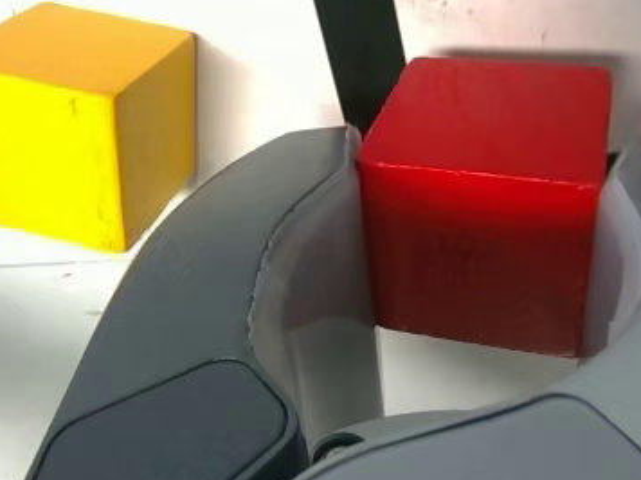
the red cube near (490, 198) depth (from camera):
10.9 centimeters
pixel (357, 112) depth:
17.0 centimeters
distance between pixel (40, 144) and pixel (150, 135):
2.3 centimeters
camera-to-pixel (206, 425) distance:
7.2 centimeters
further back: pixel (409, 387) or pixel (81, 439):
pixel (409, 387)
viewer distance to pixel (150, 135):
15.9 centimeters
